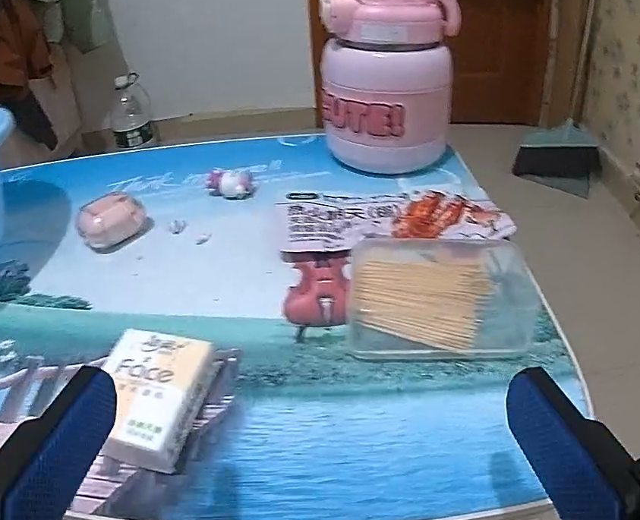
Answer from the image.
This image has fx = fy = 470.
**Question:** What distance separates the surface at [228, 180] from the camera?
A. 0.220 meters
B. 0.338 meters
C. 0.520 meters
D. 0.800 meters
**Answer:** B. 0.338 meters

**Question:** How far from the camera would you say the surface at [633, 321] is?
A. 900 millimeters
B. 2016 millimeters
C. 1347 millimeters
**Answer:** A. 900 millimeters

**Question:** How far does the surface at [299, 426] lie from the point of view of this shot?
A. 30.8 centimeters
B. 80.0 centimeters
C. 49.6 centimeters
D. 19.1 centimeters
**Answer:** D. 19.1 centimeters

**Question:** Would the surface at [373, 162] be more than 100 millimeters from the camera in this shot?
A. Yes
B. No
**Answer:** A. Yes

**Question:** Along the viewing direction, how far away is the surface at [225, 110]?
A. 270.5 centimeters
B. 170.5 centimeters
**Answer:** B. 170.5 centimeters

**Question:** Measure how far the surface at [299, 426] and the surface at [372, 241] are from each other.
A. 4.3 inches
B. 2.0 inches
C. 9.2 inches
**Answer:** A. 4.3 inches

